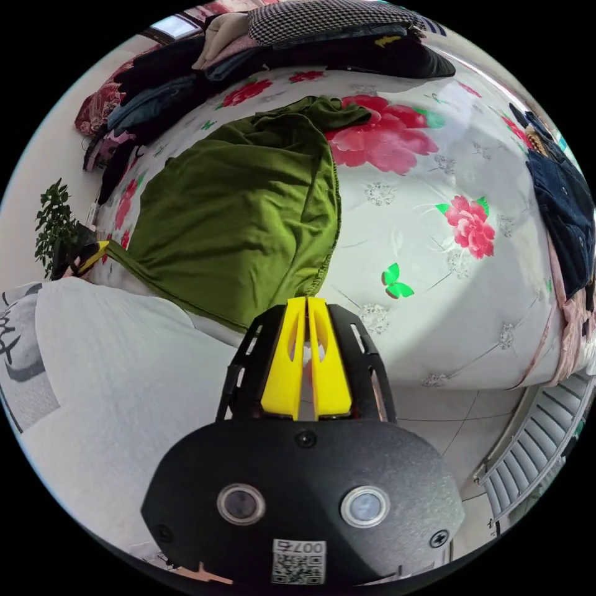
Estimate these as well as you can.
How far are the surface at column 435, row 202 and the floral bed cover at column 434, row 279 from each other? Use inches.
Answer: 3.9
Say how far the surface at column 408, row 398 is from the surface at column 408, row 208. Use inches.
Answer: 9.2
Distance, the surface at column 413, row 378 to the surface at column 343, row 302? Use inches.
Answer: 5.0
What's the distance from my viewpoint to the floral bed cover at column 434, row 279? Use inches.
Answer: 6.3
